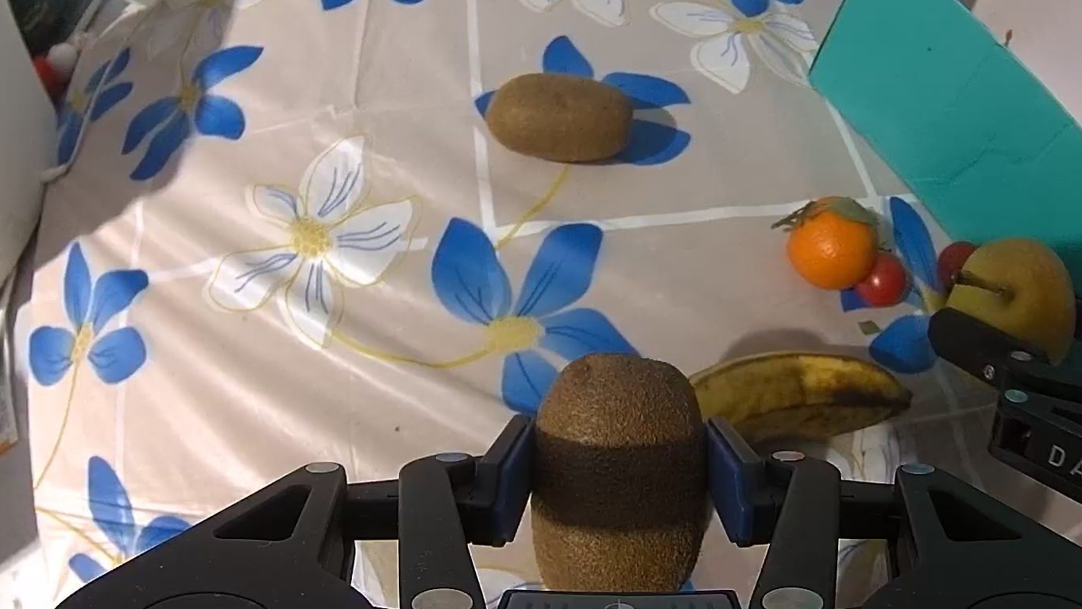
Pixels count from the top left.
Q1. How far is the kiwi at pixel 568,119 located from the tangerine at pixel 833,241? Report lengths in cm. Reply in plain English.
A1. Straight-line distance, the kiwi at pixel 568,119 to the tangerine at pixel 833,241: 12.6 cm.

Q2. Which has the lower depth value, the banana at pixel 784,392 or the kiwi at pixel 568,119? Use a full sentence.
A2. Of the kiwi at pixel 568,119 and the banana at pixel 784,392, the one nearer the lens is the banana.

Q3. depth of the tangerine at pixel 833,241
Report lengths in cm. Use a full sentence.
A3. The tangerine at pixel 833,241 has a depth from the camera of 24.2 cm.

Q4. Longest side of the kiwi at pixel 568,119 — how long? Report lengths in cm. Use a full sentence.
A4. Physically, the kiwi at pixel 568,119 is about 6.6 cm in length.

